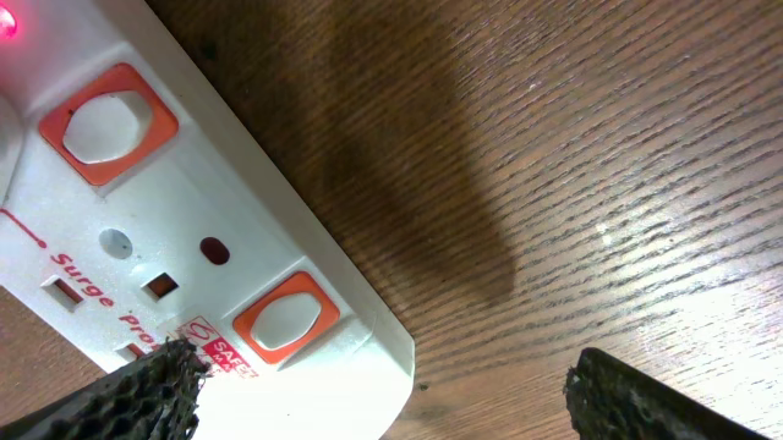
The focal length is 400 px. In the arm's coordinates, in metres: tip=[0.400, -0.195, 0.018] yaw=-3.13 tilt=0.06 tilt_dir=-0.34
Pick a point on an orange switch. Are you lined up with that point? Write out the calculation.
Orange switch: pixel (284, 320)
Going straight down, the gripper lands at: (389, 342)
Offset right in the image ~ -0.024 m
Offset up in the image ~ 0.010 m
Image right, in the arm's axes = (cos(yaw), sin(yaw)) = (cos(-3.13), sin(-3.13)) = (-1.000, -0.012)
Image up, in the arm's axes = (-sin(yaw), cos(yaw)) = (0.012, -1.000)
Move = offset right * image right + offset up * image up = -0.024 * (-1.000, -0.012) + 0.010 * (0.012, -1.000) = (0.024, -0.010) m
Goal = tip + move = (0.400, -0.195) + (0.024, -0.010) = (0.424, -0.205) m
Length of the move = sqrt(0.024**2 + (-0.010)**2) = 0.026 m
Lined up (within 0.02 m)? 0.026 >= 0.02, so no
